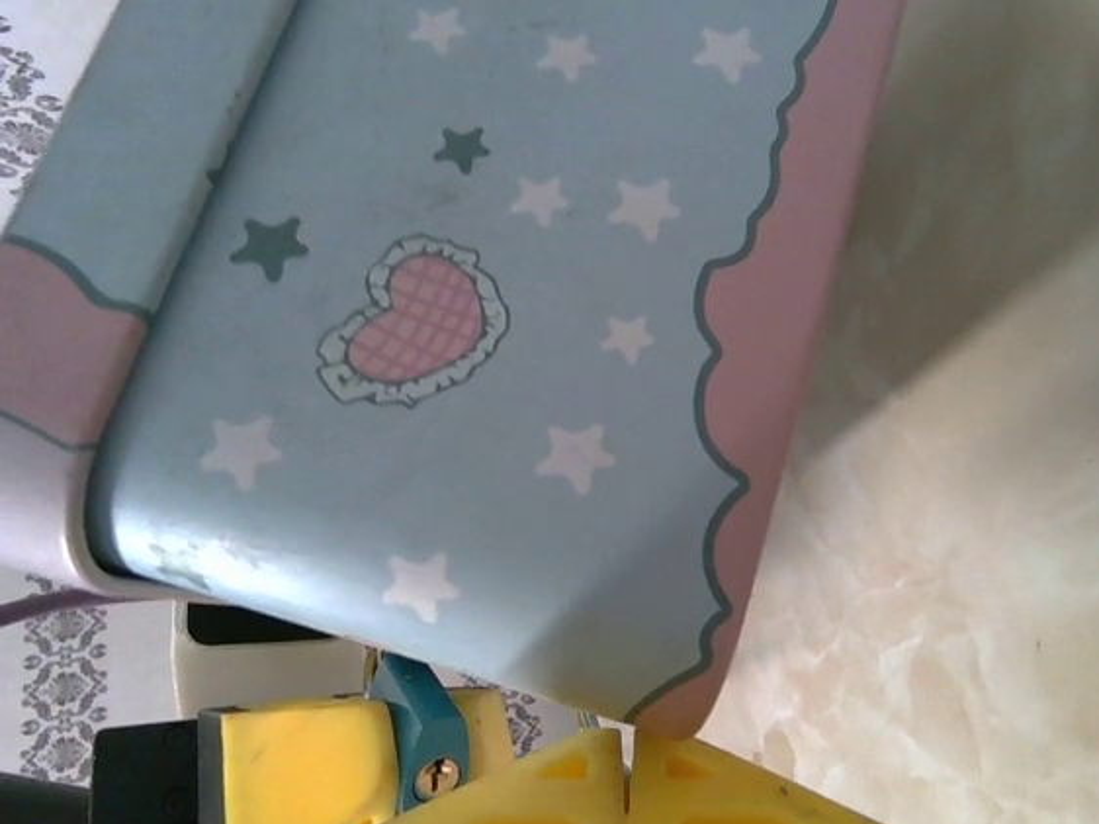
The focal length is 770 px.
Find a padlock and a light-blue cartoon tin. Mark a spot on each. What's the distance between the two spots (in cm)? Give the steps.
Padlock: pixel (435, 760), depth ≈ 12.9 cm
Light-blue cartoon tin: pixel (491, 294), depth ≈ 7.5 cm
Gap across the image ≈ 6.8 cm
Depth gap = 12.9 - 7.5 = 5.4 cm
Straight-line distance = √(gap across the image² + depth gap²) = √(6.8² + 5.4²) = 8.7 cm
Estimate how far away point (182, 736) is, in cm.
18.0
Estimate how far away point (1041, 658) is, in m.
0.128
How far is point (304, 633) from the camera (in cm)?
20.9
